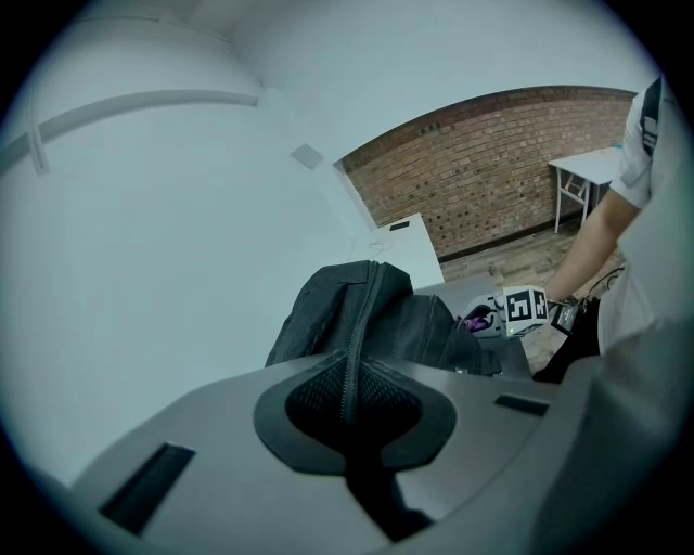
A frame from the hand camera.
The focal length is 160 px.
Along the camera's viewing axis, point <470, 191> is 117.1 centimetres out.
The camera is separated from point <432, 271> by 75.5 centimetres.
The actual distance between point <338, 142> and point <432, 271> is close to 112.0 centimetres.
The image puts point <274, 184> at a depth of 78.7 centimetres.
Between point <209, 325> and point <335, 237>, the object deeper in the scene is point <335, 237>.
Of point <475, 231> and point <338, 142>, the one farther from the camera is point <475, 231>.
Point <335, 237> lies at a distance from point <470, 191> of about 127.3 centimetres.
